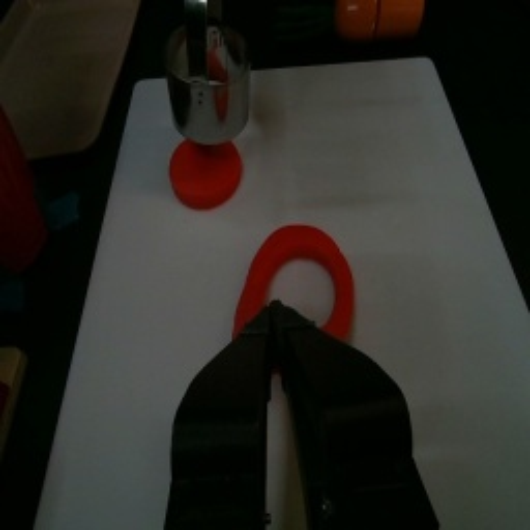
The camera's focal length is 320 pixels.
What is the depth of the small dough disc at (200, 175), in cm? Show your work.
Actual span ≈ 5.0 cm
Edges: (170, 175), (241, 175)
Apparent span = 241 - 170 = 71 px
Distance from the camera = focal length * actual span / apparent span = 320 * 5.0 / 71 = 22.5 cm
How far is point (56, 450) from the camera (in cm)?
16.8
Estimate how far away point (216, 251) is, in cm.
21.3
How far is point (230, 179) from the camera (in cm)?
22.5
